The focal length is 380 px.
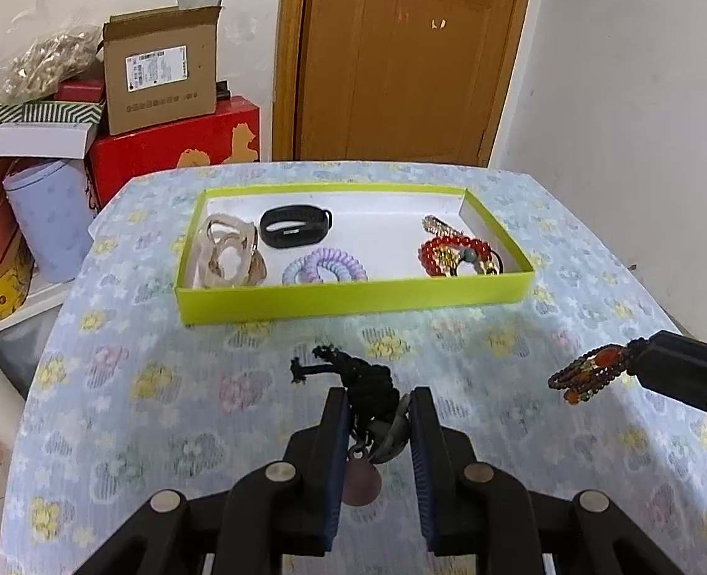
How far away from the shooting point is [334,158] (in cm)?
111.8

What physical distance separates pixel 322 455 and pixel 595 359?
126 millimetres

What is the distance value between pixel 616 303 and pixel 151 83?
86.3cm

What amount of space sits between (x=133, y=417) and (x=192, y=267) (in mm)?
126

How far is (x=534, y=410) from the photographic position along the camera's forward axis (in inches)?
8.86

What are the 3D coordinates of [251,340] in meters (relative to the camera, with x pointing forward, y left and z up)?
(0.252, 0.070, -0.036)

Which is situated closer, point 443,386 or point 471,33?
point 443,386

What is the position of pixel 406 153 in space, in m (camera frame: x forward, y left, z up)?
(1.248, -0.176, 0.462)

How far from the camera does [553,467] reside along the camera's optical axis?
0.630 ft

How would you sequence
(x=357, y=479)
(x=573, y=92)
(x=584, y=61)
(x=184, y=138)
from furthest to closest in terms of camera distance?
(x=573, y=92) → (x=584, y=61) → (x=184, y=138) → (x=357, y=479)

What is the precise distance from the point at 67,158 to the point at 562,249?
0.812 m

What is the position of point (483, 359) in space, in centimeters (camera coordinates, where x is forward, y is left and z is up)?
(25.7, -9.2, -5.1)

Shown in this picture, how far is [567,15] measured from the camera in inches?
38.51

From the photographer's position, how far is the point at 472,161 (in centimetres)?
144.4

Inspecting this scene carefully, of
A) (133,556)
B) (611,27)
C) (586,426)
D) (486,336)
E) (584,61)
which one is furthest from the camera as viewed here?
(584,61)

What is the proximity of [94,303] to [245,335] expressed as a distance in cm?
14.1

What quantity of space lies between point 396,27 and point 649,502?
1172 millimetres

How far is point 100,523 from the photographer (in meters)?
0.141

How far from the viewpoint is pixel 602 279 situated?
35.4cm

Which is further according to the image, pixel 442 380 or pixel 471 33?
pixel 471 33

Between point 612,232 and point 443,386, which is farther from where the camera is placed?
point 612,232

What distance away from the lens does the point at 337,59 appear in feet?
2.994

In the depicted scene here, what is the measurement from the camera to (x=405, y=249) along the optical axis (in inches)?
13.75
